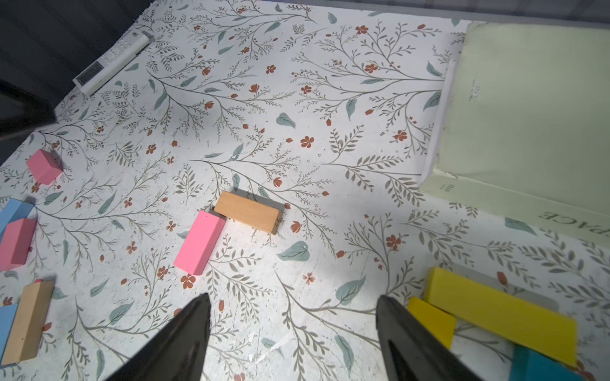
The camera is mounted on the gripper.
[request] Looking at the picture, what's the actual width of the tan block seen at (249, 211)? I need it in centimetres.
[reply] 2.5 centimetres
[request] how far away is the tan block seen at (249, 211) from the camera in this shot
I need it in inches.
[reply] 9.2 inches
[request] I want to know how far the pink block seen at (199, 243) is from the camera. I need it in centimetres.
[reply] 23.1 centimetres
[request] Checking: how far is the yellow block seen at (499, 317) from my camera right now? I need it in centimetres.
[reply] 15.8 centimetres
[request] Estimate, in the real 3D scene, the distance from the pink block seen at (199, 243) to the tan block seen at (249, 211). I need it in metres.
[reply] 0.062 metres
